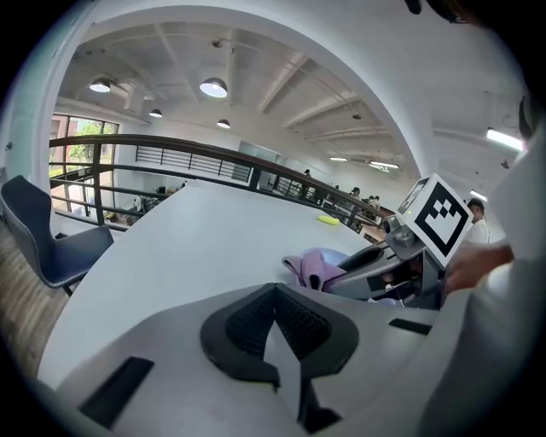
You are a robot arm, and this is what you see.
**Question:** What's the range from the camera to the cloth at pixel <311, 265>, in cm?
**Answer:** 15.5 centimetres

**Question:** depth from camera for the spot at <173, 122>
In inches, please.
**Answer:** 157.1 inches

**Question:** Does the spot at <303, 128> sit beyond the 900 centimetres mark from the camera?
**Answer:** No

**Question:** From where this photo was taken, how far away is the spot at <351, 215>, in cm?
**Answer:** 151.6 centimetres

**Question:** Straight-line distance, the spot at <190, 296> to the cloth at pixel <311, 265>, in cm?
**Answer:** 16.1 centimetres

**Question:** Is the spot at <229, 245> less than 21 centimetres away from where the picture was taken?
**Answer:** No

